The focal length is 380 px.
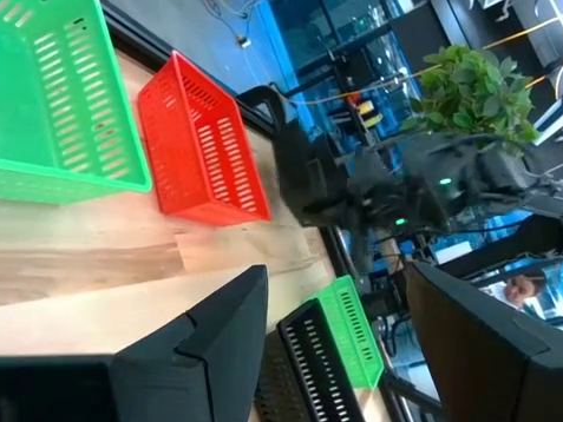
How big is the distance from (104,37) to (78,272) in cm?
15.5

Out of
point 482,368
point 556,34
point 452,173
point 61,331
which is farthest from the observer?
point 556,34

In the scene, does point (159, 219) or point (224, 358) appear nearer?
point (224, 358)

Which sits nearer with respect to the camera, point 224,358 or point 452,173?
point 224,358

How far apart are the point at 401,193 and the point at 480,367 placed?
407 mm

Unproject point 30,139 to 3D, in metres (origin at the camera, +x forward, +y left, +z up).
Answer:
(0.245, 0.156, 0.044)

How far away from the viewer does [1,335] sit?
7.41 inches

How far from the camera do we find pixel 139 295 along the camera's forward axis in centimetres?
27.8

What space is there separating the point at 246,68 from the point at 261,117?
332.7 centimetres

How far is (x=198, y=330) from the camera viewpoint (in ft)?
0.221

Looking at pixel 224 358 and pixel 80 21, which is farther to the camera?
pixel 80 21

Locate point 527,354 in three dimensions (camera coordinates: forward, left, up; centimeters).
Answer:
(5.5, -3.7, -2.2)

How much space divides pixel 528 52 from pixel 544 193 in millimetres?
3971

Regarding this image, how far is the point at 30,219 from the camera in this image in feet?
0.740

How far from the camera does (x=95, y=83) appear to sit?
256mm

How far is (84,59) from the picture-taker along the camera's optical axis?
0.260m

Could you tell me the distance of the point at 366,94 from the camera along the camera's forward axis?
4066 millimetres

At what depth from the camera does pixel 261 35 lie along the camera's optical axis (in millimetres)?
4283

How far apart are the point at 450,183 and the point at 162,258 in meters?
0.311

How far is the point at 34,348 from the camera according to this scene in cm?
19.9

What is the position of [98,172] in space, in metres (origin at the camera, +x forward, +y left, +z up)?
(0.247, 0.115, 0.024)

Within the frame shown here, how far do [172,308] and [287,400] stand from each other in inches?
5.05

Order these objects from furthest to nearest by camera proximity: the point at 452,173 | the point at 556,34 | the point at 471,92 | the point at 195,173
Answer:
1. the point at 556,34
2. the point at 471,92
3. the point at 452,173
4. the point at 195,173
